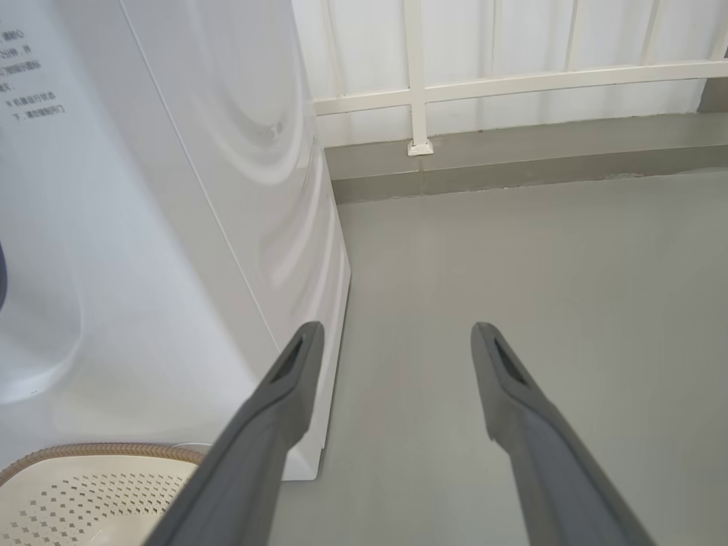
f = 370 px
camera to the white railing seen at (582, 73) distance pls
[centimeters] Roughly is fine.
88 cm
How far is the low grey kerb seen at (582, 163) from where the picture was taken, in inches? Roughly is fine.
35 in
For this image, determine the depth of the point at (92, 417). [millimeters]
386 mm
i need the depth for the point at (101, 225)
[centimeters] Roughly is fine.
23 cm
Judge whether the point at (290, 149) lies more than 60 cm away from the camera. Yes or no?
no
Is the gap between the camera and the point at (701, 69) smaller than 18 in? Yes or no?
no
